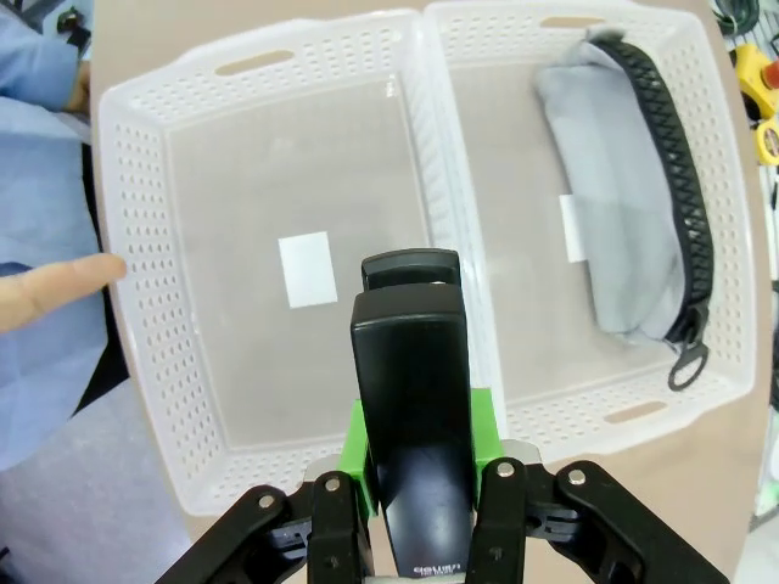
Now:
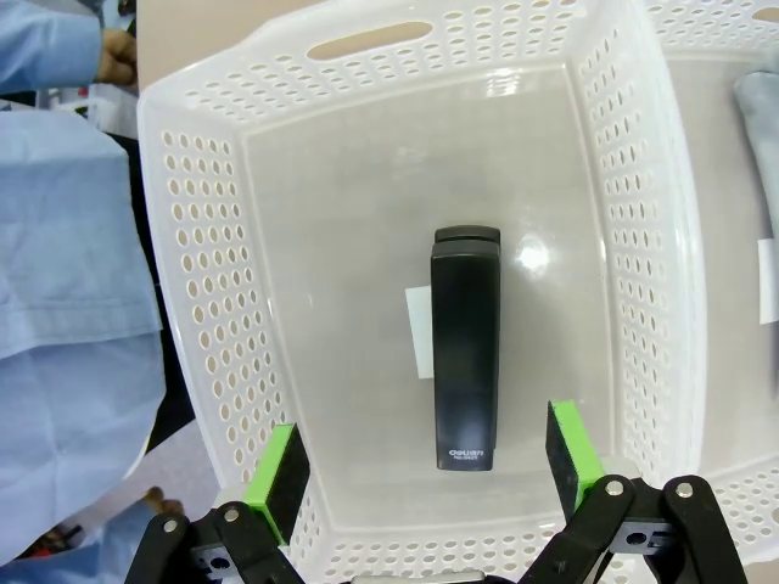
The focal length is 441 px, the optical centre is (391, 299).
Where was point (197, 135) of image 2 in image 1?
[137, 128]
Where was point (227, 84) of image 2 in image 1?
[160, 91]
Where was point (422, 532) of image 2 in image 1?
[303, 444]
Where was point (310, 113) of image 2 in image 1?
[216, 116]
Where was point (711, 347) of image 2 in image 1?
[525, 279]
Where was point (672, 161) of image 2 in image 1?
[445, 126]
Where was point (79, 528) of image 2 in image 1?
[10, 553]
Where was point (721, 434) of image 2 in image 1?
[549, 355]
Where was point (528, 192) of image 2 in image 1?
[367, 167]
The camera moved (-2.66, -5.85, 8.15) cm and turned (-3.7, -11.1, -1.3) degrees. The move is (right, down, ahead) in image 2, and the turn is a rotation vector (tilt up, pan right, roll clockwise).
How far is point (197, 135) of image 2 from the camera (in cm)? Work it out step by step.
Match in image 1: (137, 128)
Lens distortion: too large to triangulate
Estimated depth ≈ 19.4 cm
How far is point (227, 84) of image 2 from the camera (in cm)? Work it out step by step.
Match in image 1: (160, 91)
Lens distortion: too large to triangulate
Estimated depth ≈ 17.3 cm
